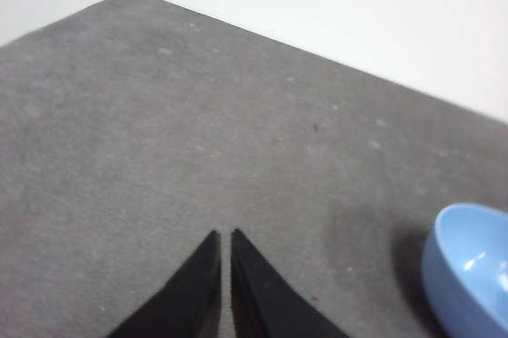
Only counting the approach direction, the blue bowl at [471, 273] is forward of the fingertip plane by 155 mm.
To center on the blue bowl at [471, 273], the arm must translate right.
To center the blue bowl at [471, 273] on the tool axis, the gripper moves 186 mm to the right and 132 mm down.
